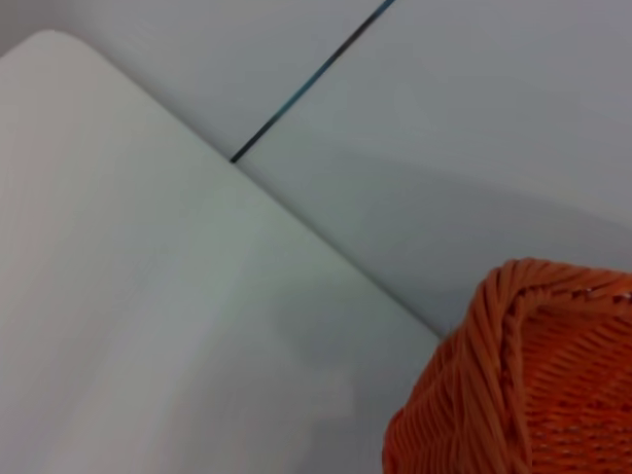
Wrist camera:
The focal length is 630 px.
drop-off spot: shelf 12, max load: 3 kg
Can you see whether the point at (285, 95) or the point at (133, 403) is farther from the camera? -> the point at (285, 95)
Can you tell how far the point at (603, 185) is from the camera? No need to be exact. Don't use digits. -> thirty-nine centimetres
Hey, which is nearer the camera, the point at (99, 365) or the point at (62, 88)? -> the point at (99, 365)
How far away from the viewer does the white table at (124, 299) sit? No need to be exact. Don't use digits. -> thirty-six centimetres
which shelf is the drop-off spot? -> shelf 12
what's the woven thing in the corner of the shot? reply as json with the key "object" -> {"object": "basket"}
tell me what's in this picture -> a woven orange-red basket sits at the lower right by a plain white surface with a rounded corner, with a pale grey area and a thin dark line beyond it.
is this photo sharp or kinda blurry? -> it's a bit soft and blurry overall.
